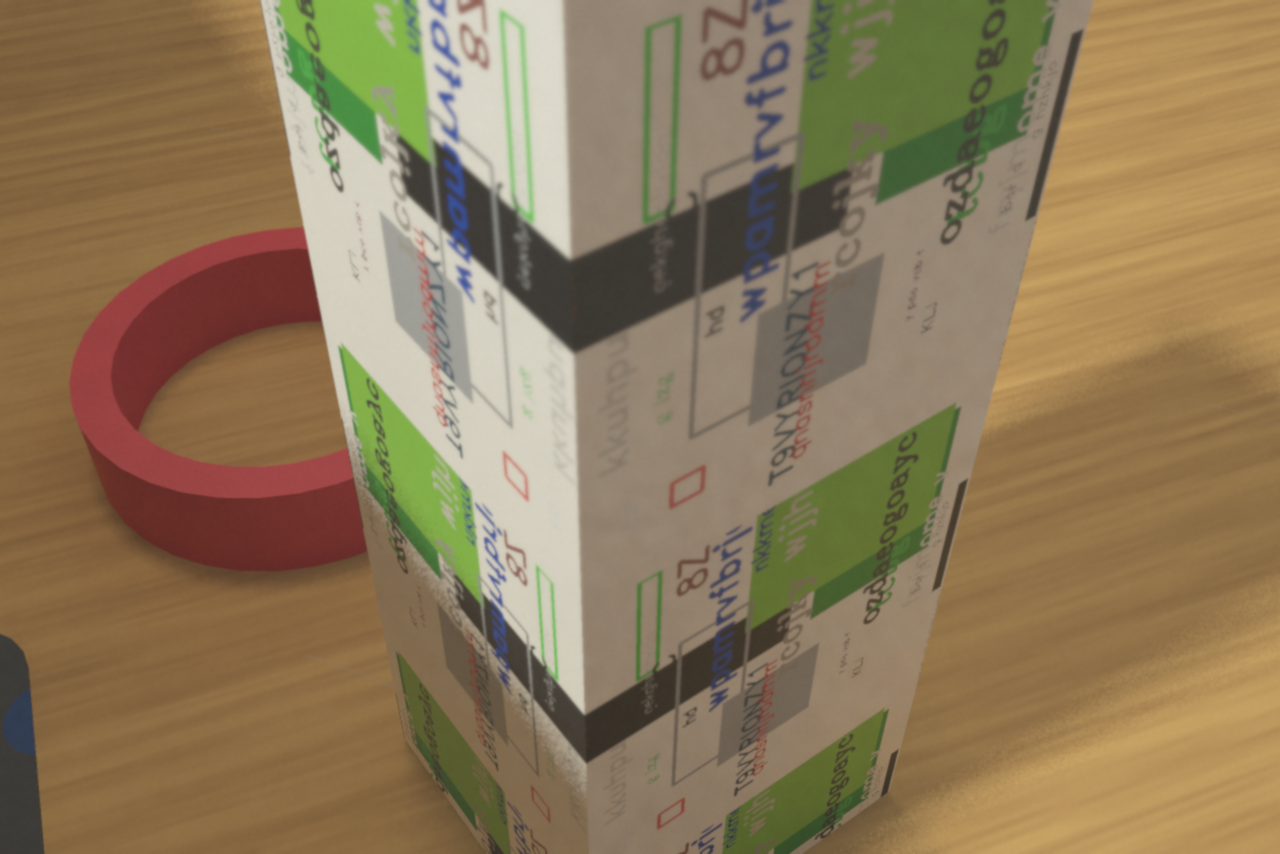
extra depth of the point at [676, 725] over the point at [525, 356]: 5.1 cm.
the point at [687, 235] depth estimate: 13.5 cm.
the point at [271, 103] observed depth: 44.4 cm.
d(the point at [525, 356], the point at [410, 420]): 4.6 cm.
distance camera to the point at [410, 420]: 18.7 cm.
